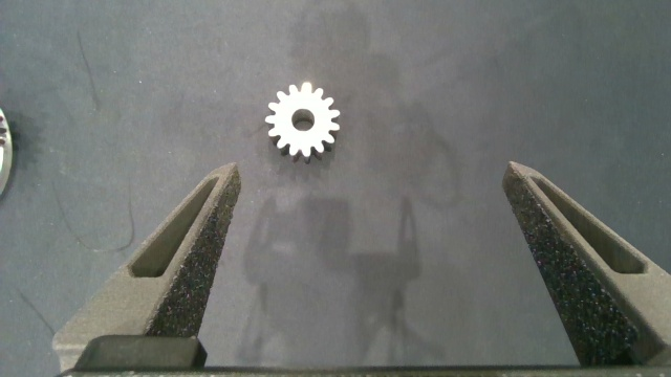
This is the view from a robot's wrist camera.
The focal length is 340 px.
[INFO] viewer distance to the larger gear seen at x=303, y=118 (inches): 9.9
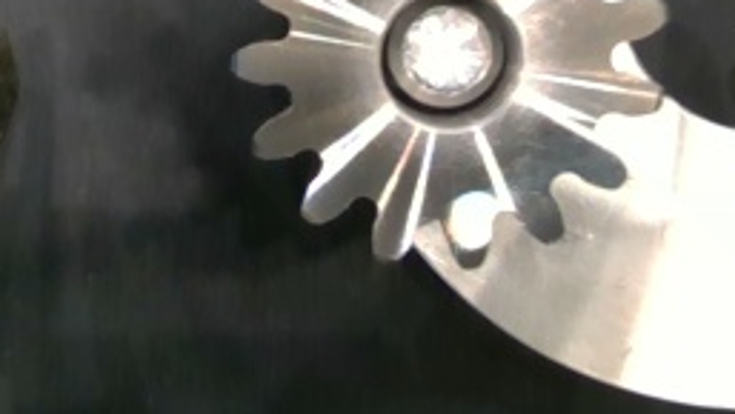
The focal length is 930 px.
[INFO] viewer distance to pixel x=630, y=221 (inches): 5.9
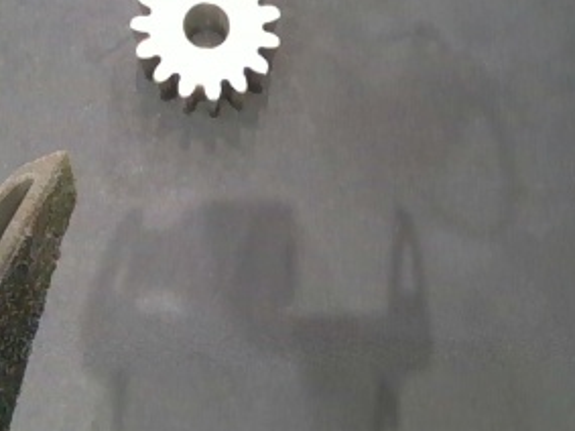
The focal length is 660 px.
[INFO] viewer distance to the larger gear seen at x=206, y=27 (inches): 9.5
